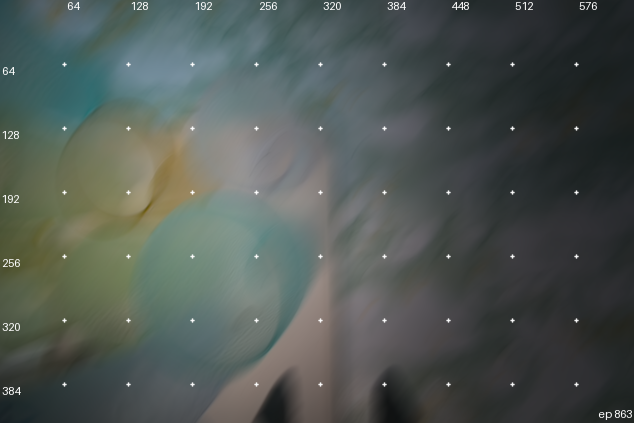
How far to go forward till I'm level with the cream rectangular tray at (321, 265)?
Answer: 5.6 inches
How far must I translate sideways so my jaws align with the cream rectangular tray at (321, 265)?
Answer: left by 0.2 inches
